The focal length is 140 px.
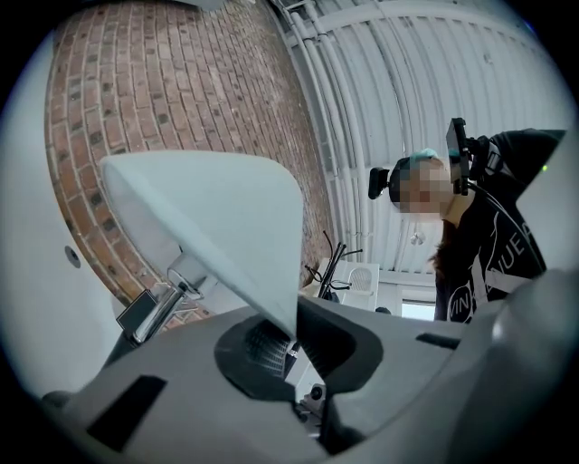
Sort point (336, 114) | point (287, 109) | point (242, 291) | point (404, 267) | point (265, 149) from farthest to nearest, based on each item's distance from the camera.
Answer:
1. point (404, 267)
2. point (336, 114)
3. point (287, 109)
4. point (265, 149)
5. point (242, 291)

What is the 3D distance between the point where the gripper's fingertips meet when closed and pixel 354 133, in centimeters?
152.6

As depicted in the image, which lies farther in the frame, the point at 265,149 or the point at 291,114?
the point at 291,114

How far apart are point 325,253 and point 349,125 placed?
1409 mm

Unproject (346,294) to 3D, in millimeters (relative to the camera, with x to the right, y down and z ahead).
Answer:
(446, 513, 979)

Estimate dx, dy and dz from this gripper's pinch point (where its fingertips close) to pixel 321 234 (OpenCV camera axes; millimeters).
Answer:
(335, -7, 1376)

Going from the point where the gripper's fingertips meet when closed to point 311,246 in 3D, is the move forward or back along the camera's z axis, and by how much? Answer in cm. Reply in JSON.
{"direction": "forward", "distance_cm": 116.1}

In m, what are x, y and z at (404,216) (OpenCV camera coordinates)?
(1.606, -0.196, 1.593)

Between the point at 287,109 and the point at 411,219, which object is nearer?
the point at 287,109

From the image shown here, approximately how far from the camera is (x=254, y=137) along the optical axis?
64.5cm

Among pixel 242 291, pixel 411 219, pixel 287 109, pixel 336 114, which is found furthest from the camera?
pixel 411 219

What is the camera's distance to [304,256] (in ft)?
3.810

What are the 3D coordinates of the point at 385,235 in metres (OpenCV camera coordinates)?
(1.485, 0.080, 1.884)

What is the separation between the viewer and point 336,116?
107.6 centimetres

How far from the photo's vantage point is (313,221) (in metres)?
1.287

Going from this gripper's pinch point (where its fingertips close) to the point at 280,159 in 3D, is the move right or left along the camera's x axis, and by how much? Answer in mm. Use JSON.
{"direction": "left", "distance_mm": 76}

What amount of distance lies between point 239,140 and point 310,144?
0.887 m

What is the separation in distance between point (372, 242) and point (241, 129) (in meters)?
2.305

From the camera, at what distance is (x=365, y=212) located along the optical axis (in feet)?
4.931

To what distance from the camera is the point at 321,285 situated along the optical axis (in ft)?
2.272

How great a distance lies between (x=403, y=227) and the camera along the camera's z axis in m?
1.666

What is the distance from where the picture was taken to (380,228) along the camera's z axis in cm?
188.0

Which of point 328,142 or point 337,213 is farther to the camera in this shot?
point 337,213

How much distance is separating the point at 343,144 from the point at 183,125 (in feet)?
4.440

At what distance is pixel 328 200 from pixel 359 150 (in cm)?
69.1

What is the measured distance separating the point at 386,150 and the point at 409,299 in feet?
8.247

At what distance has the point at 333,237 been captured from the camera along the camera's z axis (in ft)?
6.156
